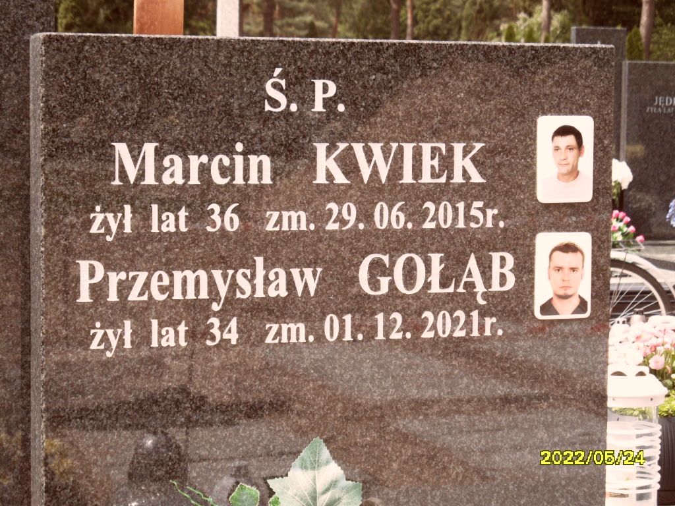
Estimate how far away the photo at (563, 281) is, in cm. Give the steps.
Endpoints: (564, 232), (562, 319)
Physical span ≈ 12.1 cm
Span in pixels = √((564 - 562)² + (319 - 232)²) = 87 px
Focal length ≈ 1950 px
Distance = focal length × physical span / span in pixels = 1950 × 12.1 / 87 = 271.2 cm
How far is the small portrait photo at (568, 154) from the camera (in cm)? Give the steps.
Endpoints: (565, 115), (565, 202)
Physical span ≈ 12.0 cm
Span in pixels = 202 - 115 = 87 px
Distance = focal length × physical span / span in pixels = 1950 × 12.0 / 87 = 269.0 cm
